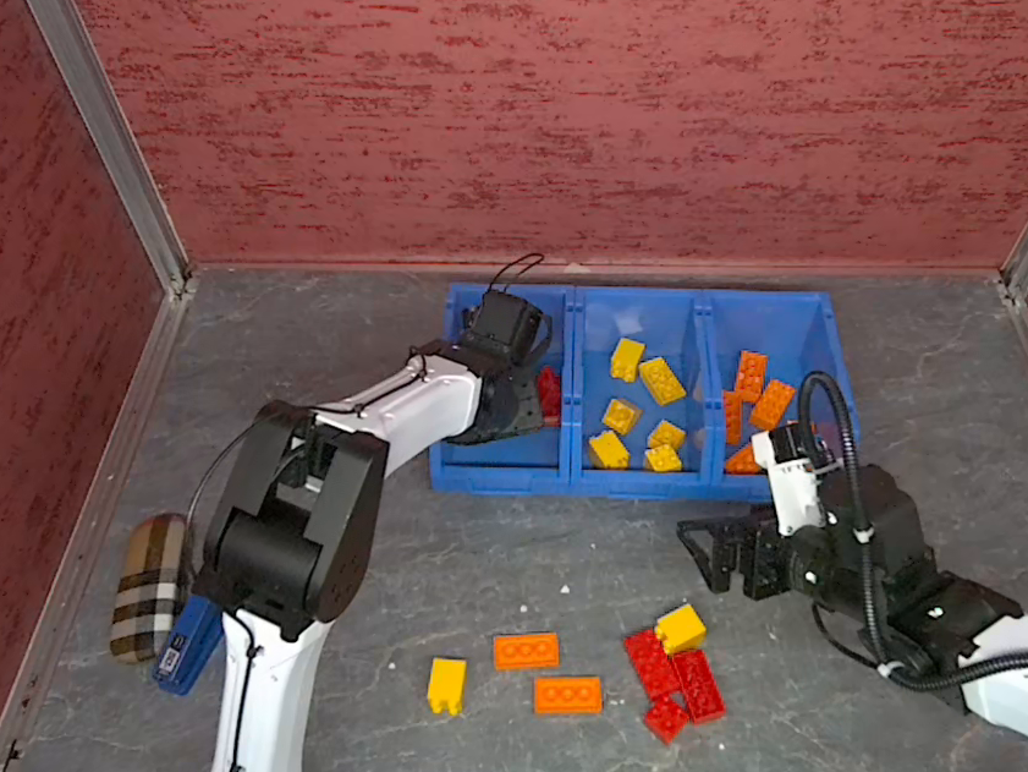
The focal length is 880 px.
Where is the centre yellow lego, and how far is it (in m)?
(681, 629), 0.892 m
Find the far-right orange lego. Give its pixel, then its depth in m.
(753, 365), 1.120 m
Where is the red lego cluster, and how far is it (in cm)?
(679, 686), 86.4 cm
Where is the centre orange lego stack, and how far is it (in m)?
(550, 695), 0.868 m
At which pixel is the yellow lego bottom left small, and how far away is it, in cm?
(447, 680), 85.9 cm
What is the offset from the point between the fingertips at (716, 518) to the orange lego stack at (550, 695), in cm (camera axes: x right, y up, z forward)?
-16.0, -17.7, 1.6
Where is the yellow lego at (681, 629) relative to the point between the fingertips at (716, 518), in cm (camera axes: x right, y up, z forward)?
-2.9, -11.9, 4.0
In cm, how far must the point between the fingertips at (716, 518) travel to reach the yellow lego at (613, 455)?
18.4
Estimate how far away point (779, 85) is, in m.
1.03
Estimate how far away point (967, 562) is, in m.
0.97
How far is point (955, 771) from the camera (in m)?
0.83
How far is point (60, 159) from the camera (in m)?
1.01
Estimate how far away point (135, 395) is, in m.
1.17
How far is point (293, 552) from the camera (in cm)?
57.1
